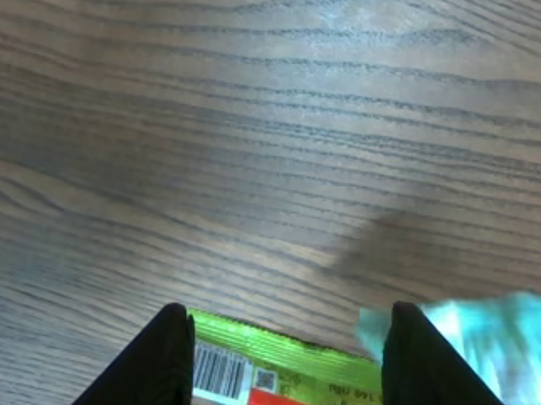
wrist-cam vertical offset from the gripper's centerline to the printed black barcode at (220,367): down by 124 millimeters
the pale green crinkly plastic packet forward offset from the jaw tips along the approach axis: 136 millimeters
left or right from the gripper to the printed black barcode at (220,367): left
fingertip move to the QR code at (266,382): left by 6 millimeters / down by 133 millimeters / forward by 102 millimeters
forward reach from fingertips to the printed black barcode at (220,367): 102 millimeters
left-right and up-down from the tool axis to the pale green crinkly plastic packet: right by 123 millimeters / down by 139 millimeters
